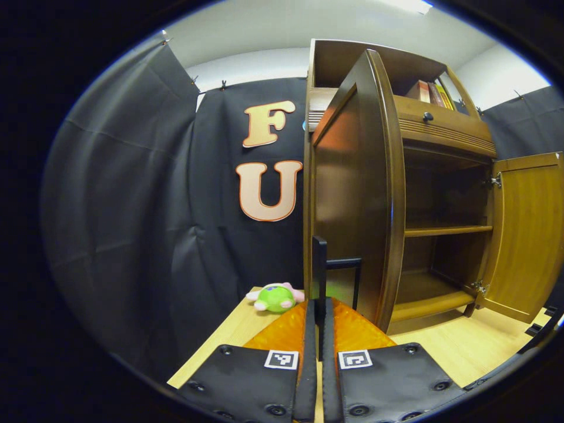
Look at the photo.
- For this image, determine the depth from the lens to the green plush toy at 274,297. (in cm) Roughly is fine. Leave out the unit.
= 62
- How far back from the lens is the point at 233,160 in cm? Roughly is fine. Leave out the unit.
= 95
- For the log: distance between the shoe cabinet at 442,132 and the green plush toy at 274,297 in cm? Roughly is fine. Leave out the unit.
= 79
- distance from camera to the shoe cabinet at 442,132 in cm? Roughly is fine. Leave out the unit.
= 30
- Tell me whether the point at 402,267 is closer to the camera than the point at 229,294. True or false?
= True
